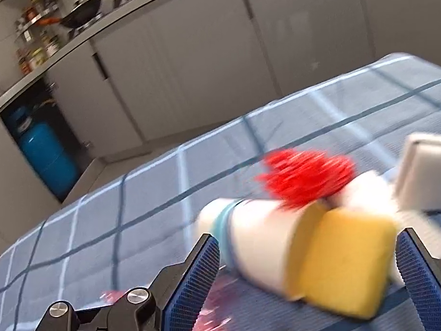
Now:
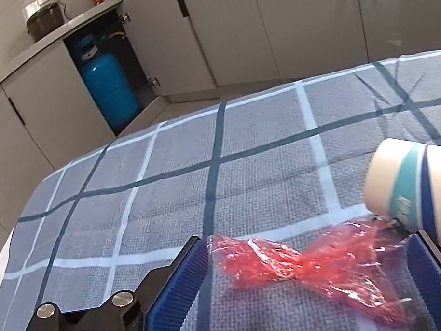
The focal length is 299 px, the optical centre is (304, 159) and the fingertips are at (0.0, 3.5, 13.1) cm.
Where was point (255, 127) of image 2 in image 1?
[147, 195]
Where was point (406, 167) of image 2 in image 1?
[216, 226]
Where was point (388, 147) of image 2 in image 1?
[209, 209]
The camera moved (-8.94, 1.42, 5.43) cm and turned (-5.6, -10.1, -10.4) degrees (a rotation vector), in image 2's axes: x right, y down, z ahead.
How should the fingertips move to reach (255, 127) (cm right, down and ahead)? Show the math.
Match in image 1: (147, 195)
Lens distortion: too large to triangulate
Estimated depth ≈ 32.7 cm
Right of the camera = (x - centre x) * depth / focal length = (255 - 304) * 32.7 / 299 = -5.4 cm
Down from the camera = (y - centre y) * depth / focal length = (127 - 159) * 32.7 / 299 = -3.5 cm
From the fingertips = (right, down, depth) - fingertips = (-5.4, -3.5, 32.7) - (0.0, 3.5, 13.1) = (-5.4, -7.0, 19.6) cm
Between the fingers? no
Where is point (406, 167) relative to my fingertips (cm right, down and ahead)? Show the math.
Match in image 1: (216, 226)
Lens distortion: small
With the camera's turn undone = (216, 226) rotated by (5.6, 10.1, 10.4) degrees = (264, 183)
Disparity in x = 264 - 406 = -142 px
Pixels from centre = 264 - 304 = -40 px
Depth = (focal length * move right - pixels from centre * move ahead) / disparity = (299 * (-8.94) - (-40) * 5.43) / (-142) = (-2673.06 - (-217.2)) / (-142) = -2455.86 / (-142) = 17.3 cm
Right of the camera ≈ 6.1 cm
Down from the camera ≈ 0.5 cm
From the fingertips = (right, down, depth) - fingertips = (6.1, 0.5, 17.3) - (0.0, 3.5, 13.1) = (6.1, -3.0, 4.2) cm
Between the fingers? no
